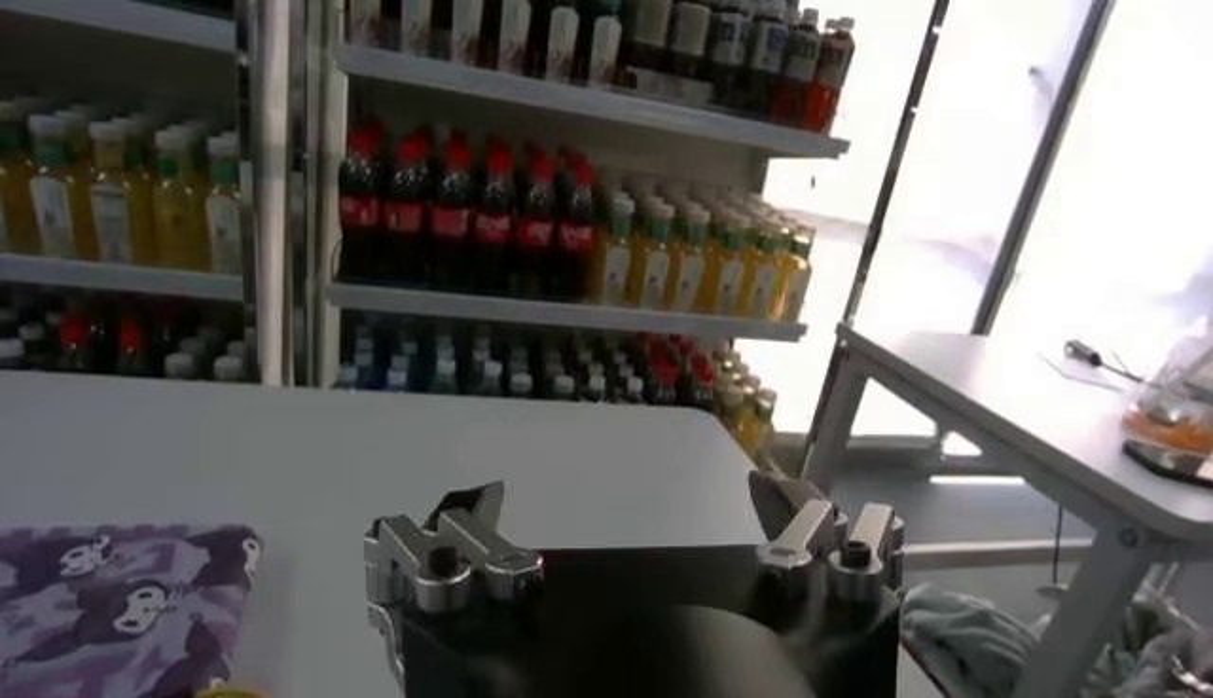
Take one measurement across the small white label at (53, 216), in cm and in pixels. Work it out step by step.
Actual size ≈ 11.0 cm
Endpoints: (47, 177), (60, 256)
Size in the image = √((60 − 47)² + (256 − 177)²) = 80 px
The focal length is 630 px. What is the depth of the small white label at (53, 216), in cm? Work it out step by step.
Distance = focal length × actual size ÷ size in the image = 630 × 11.0 ÷ 80 = 86.6 cm
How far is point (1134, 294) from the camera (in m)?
2.314
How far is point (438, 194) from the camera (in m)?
1.016
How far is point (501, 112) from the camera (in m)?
1.299
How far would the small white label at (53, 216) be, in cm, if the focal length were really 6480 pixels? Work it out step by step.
Distance = focal length × actual size ÷ size in the image = 6480 × 11.0 ÷ 80 = 891.0 cm
